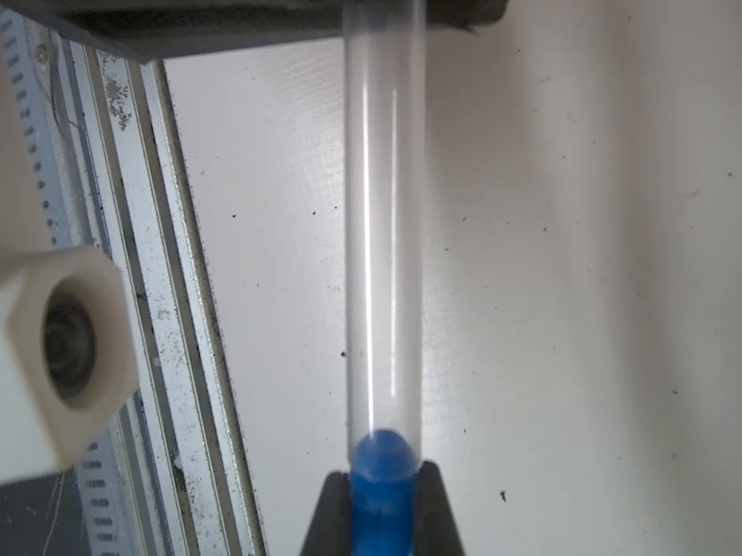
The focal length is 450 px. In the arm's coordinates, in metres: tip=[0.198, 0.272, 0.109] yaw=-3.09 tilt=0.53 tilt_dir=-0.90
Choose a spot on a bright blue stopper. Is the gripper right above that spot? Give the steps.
Bright blue stopper: pixel (387, 509)
Where the gripper would land: (371, 497)
Offset right in the picture ≈ 0.005 m
Offset up in the picture ≈ 0.005 m, after correcting for the viewing angle (in raw pixels, the point is below the landing spot)
Picture right, in the arm's axes = (cos(yaw), sin(yaw)) = (cos(-3.09), sin(-3.09)) = (-0.999, -0.052)
Picture up, in the arm's axes = (-sin(yaw), cos(yaw)) = (0.052, -0.999)
Move = offset right · picture right + offset up · picture up = 0.005 · (-0.999, -0.052) + 0.005 · (0.052, -0.999) = (-0.005, -0.005) m
Target = tip + move = (0.198, 0.272) + (-0.005, -0.005) = (0.193, 0.267) m
Distance to move = √((-0.005)² + (-0.005)²) = 0.007 m
Lined up (within 0.02 m)? 0.007 < 0.02, so yes
